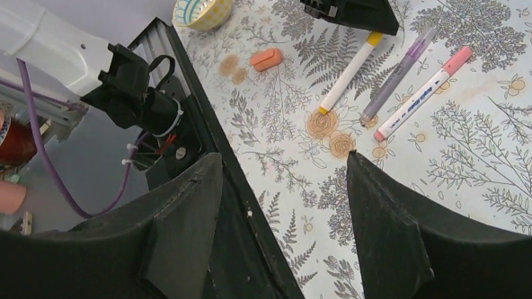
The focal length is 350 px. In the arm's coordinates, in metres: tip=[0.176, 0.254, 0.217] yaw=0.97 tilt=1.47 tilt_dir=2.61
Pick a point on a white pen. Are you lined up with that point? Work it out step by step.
White pen: at (462, 57)
Spot straight below the gripper: (415, 251)
Error right in the picture ≈ 0.081 m
Error up in the picture ≈ 0.166 m
Picture right, in the arm's axes = (cos(yaw), sin(yaw)) = (cos(0.97), sin(0.97)) = (0.565, 0.825)
Picture up, in the arm's axes = (-sin(yaw), cos(yaw)) = (-0.825, 0.565)
Move = error right × picture right + error up × picture up = 0.081 × (0.565, 0.825) + 0.166 × (-0.825, 0.565) = (-0.091, 0.161) m
Goal = tip + move = (0.176, 0.254) + (-0.091, 0.161) = (0.085, 0.415) m
Distance to move = √((-0.091)² + 0.161²) = 0.185 m
Lined up (within 0.02 m)? 0.185 ≥ 0.02, so no
